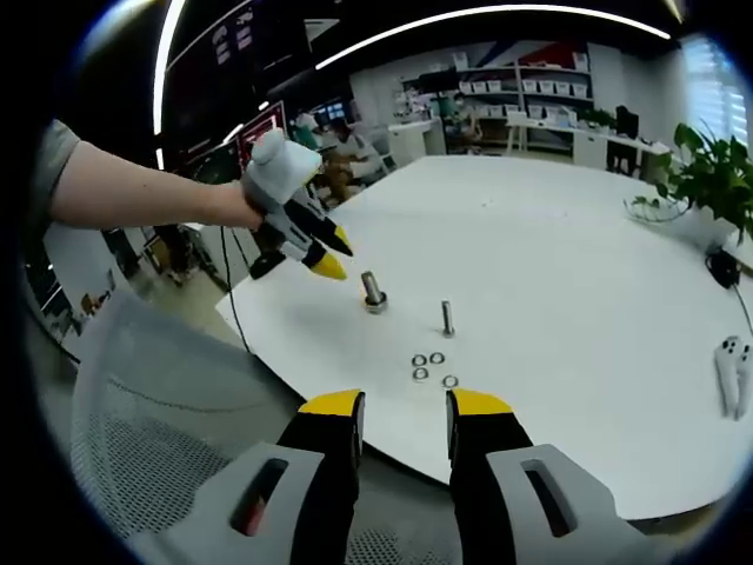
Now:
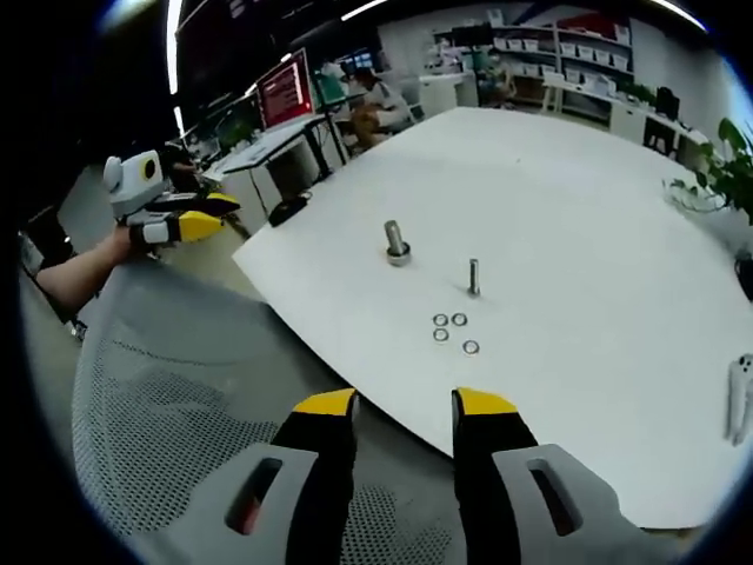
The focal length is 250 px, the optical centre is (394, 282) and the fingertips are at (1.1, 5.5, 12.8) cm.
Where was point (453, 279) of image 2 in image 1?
[428, 322]
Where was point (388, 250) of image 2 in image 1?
[366, 299]
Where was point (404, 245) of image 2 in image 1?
[380, 294]
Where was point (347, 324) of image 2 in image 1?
[331, 370]
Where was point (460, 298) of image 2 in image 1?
[436, 338]
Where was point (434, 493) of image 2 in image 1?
[432, 519]
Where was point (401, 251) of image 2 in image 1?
[378, 300]
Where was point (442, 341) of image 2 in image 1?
[423, 379]
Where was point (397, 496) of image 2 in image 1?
[396, 530]
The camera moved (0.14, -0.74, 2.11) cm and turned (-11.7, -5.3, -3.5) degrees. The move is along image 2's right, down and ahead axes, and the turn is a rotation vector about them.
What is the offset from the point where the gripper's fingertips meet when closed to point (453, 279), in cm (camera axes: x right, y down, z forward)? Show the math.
Match in image 1: (428, 322)
Lens distortion: small
Corrected for the turn = (428, 322) rotated by (11.7, 5.3, 3.5) degrees = (450, 274)
Shift in y = 274 - 279 = -5 px, too small to triangulate
Depth ~ 33.1 cm
Right of the camera ~ 8.0 cm
Down from the camera ~ -0.4 cm
From the fingertips = (right, down, depth) - fingertips = (8.0, -0.4, 33.1) - (1.1, 5.5, 12.8) = (6.9, -5.9, 20.3) cm
If I closed now, would that point be between the fingertips? no
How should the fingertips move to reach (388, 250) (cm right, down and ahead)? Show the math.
Match in image 1: (366, 299)
Lens distortion: small
Corrected for the turn = (366, 299) rotated by (11.7, 5.3, 3.5) degrees = (390, 247)
Shift in y = 247 - 250 = -3 px, too small to triangulate
Depth ~ 37.0 cm
Right of the camera ~ -0.8 cm
Down from the camera ~ -4.9 cm
From the fingertips = (right, down, depth) - fingertips = (-0.8, -4.9, 37.0) - (1.1, 5.5, 12.8) = (-1.9, -10.4, 24.2) cm
If I closed now, would that point be between the fingertips? no
